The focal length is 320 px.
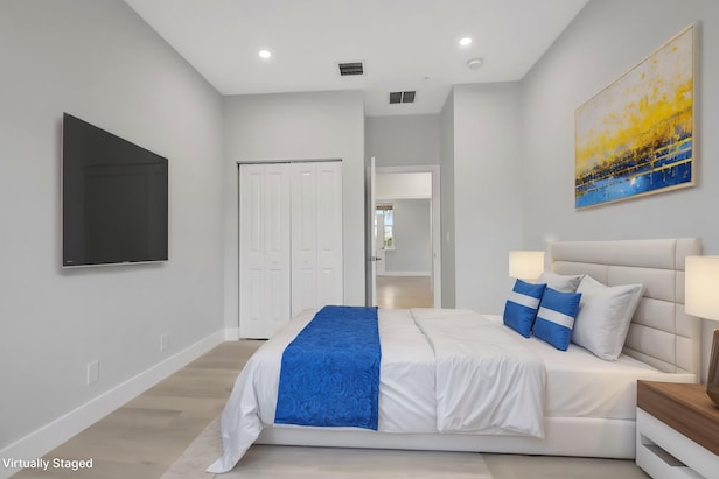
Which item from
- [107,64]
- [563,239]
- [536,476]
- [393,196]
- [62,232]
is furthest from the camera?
[393,196]

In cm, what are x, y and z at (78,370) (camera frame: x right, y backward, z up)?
(-178, -205, -83)

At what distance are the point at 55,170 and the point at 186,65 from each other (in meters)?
1.87

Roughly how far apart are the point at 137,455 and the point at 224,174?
3.00 m

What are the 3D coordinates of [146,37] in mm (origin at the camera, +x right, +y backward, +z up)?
(-1775, -2688, 1684)

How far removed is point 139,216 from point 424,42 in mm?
2856

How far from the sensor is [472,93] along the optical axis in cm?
372

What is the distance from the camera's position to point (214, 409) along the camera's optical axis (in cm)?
230

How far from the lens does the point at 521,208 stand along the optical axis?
144 inches

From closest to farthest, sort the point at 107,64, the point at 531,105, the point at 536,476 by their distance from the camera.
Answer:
the point at 536,476 → the point at 107,64 → the point at 531,105

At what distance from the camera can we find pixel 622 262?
2.04 meters

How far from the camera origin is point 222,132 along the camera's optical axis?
156 inches

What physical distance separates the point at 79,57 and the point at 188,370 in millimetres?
2597

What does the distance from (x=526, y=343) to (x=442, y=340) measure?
0.59 m

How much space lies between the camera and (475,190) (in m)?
3.72

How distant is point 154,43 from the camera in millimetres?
2786

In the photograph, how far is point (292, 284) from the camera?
395 centimetres

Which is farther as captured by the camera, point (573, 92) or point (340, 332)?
point (573, 92)

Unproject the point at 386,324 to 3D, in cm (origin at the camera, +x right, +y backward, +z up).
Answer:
(21, -245, -65)

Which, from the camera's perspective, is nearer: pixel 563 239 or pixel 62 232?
pixel 62 232

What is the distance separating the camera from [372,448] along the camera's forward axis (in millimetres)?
1816

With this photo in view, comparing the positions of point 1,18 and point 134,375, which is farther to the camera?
point 134,375

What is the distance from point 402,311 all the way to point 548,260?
1.50 m
